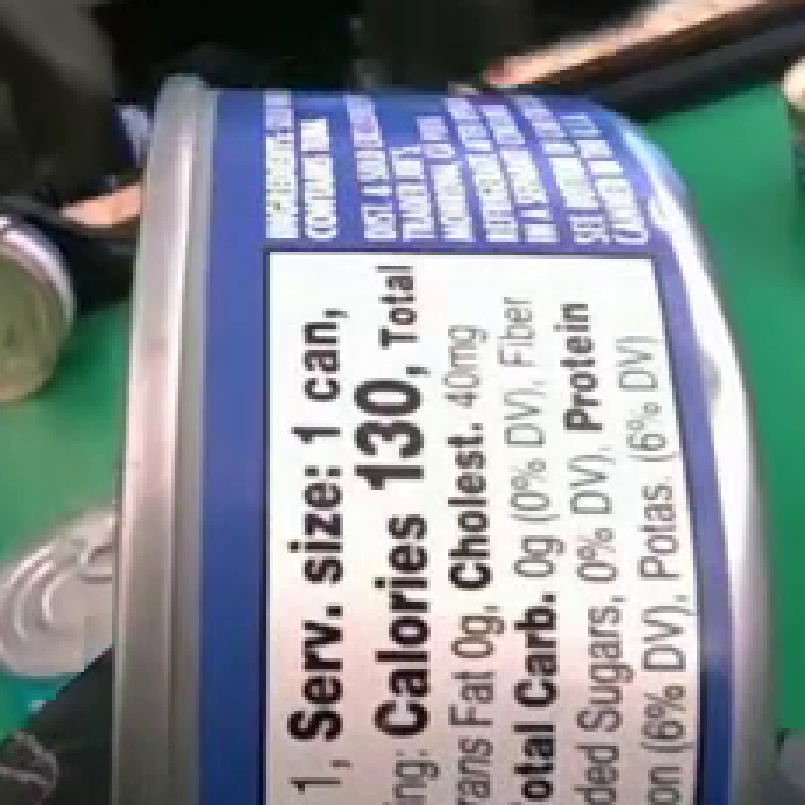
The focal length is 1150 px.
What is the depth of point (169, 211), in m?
0.07
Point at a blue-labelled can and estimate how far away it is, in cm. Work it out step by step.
Location: (439, 533)
Endpoints: (126, 586), (767, 609)
Apparent span = √((767 − 126)² + (609 − 586)²) = 641 px
True span ≈ 3.2 cm
Distance = focal length × true span / apparent span = 1150 × 3.2 / 641 = 5.7 cm
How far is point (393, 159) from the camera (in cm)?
6.9
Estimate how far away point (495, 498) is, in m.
0.06
